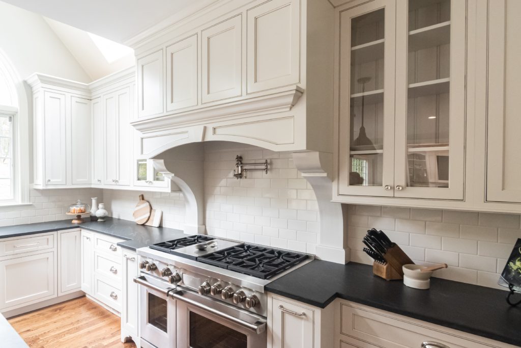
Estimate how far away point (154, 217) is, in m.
3.316
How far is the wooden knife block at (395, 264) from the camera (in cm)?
172.2
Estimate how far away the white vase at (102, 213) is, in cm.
373.0
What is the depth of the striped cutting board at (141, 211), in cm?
345.1
